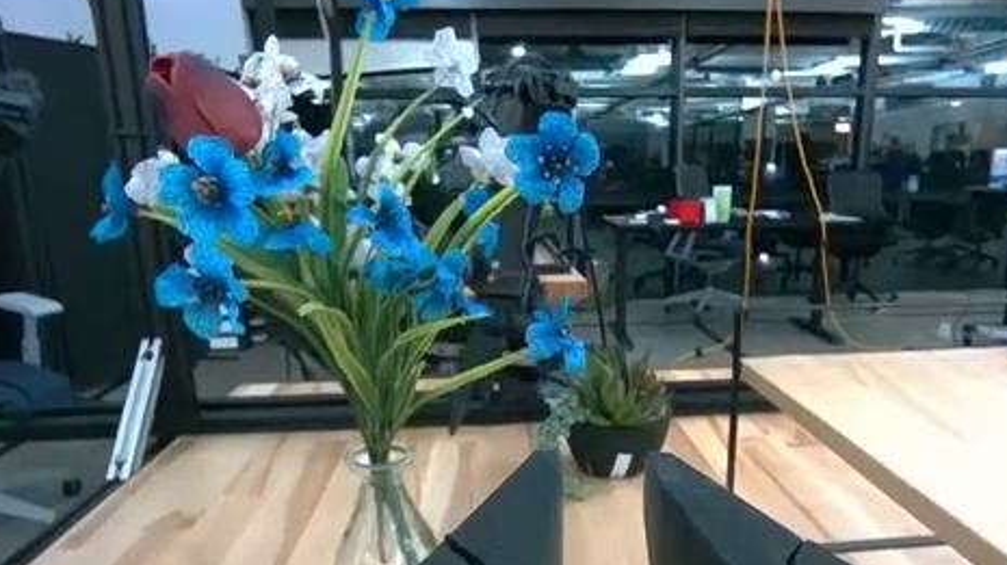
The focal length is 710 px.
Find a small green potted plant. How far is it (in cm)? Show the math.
Position in the image: (620, 395)
Edges: (619, 349), (619, 477)
Size in the image = 477 - 349 = 128 px
Actual size ≈ 11.2 cm
Depth = focal length · actual size / size in the image = 710 · 11.2 / 128 = 62.1 cm
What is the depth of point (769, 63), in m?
4.187
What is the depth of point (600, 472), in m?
0.620
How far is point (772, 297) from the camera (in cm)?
442.2
